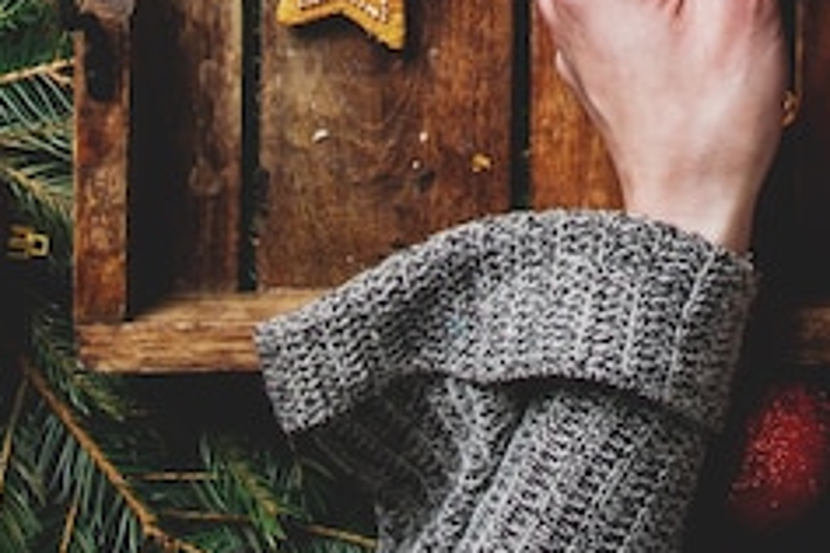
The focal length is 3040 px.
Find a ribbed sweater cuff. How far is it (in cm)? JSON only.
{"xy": [523, 316], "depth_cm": 85.4}
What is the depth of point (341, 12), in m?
0.881
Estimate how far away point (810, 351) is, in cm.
87.5
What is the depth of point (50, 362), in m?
0.913
